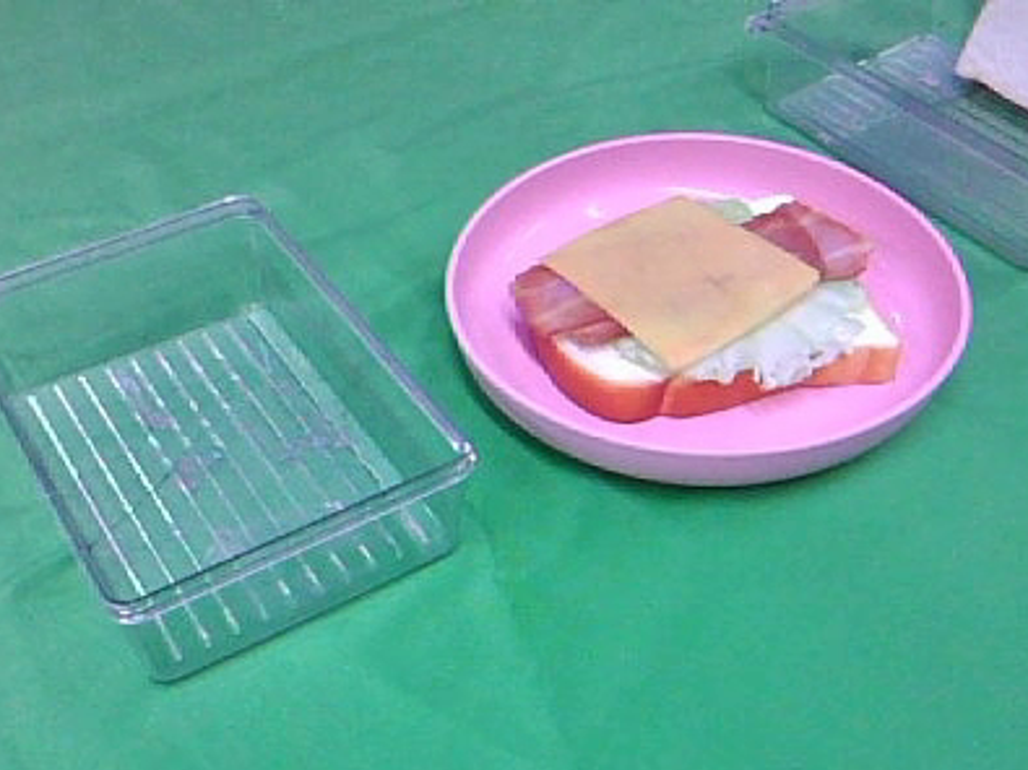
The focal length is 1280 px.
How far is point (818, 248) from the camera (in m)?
0.54
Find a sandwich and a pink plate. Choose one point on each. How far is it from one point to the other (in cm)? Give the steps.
Sandwich: pixel (690, 305), depth: about 51.2 cm
Pink plate: pixel (800, 430), depth: about 50.3 cm
Difference in the image plane: about 6.5 cm
Depth difference = 51.2 - 50.3 = 0.9 cm
Straight-line distance = sqrt(difference in the image plane^2 + depth difference^2) = sqrt(6.5^2 + 0.9^2) = 6.6 cm
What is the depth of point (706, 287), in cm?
51.8
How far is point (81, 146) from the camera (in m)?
0.66
